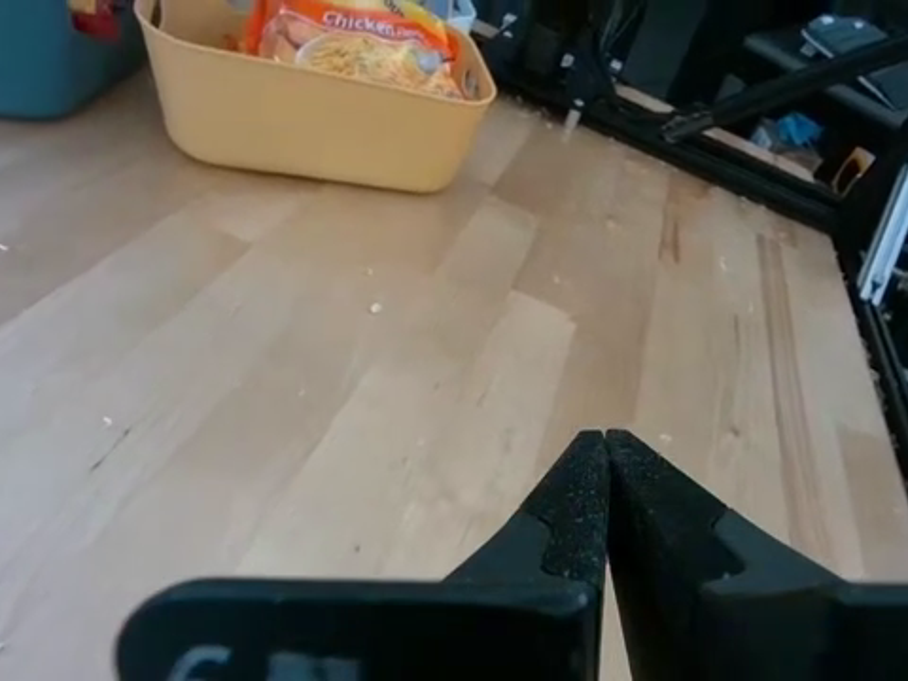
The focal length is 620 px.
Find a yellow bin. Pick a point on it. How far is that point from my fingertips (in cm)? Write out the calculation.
Where the fingertips would meet: at (599, 454), depth ≈ 11.0 cm
Yellow bin: at (269, 116), depth ≈ 36.9 cm
Ahead = object depth - fingertip depth = 36.9 - 11.0 = 25.9 cm
Right of the fingertips ≈ -17.6 cm
Down from the fingertips ≈ -15.9 cm
Distance = √(ahead² + right² + down²) = √(25.9² + (-17.6)² + (-15.9)²) = 35.1 cm
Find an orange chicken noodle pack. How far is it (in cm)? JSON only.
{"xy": [375, 40], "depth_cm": 39.0}
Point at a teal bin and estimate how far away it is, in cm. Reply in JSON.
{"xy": [21, 67], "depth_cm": 32.8}
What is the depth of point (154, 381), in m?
0.269
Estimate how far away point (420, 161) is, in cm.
41.7
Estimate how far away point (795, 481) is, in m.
0.367
